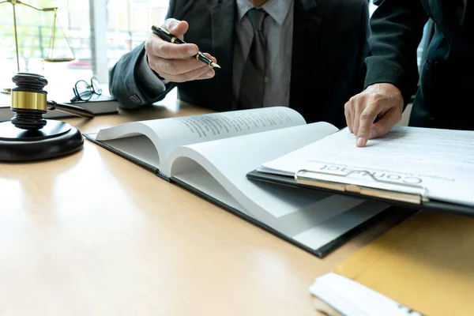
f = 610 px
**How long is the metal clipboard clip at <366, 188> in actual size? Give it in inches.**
Approximately 5.4 in.

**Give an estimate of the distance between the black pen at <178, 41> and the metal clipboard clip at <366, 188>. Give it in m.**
Somewhere around 0.487 m.

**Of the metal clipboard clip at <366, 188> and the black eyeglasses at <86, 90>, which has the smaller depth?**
Looks like the metal clipboard clip.

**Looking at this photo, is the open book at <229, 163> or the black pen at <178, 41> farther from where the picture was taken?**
It would be the black pen.

